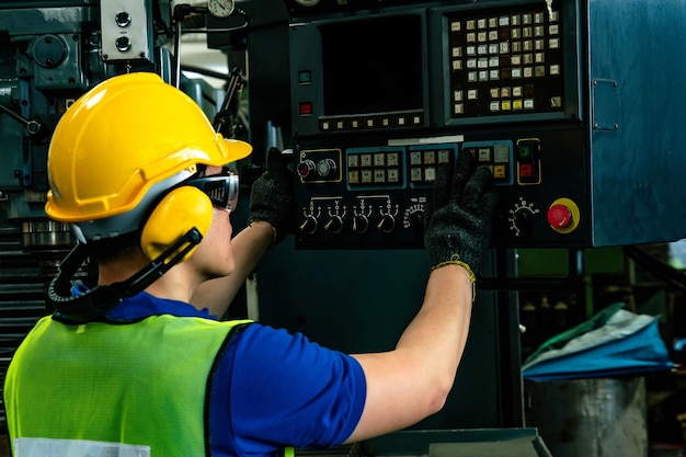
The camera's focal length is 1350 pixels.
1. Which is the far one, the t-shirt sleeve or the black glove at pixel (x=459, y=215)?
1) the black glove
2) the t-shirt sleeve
1
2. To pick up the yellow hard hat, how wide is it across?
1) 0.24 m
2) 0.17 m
1
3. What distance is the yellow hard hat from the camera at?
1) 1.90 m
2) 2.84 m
1
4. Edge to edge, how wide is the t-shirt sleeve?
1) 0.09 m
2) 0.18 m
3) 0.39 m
2
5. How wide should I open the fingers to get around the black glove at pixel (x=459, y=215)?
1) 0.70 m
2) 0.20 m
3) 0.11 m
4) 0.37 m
3
